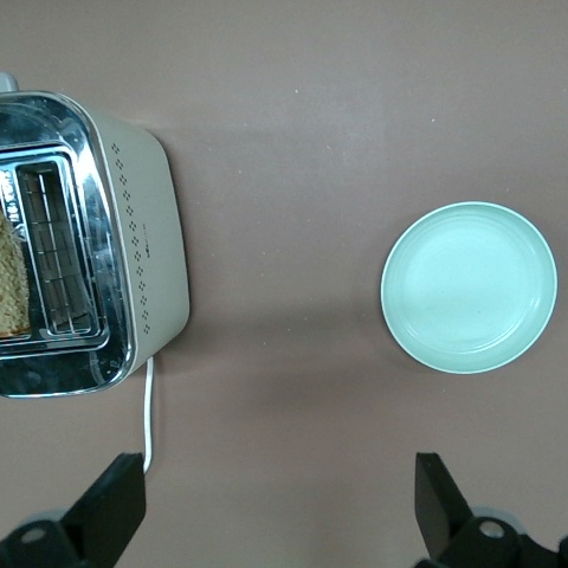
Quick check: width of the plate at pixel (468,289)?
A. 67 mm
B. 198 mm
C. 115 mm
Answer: B. 198 mm
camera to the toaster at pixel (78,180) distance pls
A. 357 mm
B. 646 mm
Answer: A. 357 mm
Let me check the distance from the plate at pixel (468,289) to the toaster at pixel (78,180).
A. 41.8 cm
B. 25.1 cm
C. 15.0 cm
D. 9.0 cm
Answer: A. 41.8 cm
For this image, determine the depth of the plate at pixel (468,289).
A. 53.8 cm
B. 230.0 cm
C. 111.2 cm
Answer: A. 53.8 cm
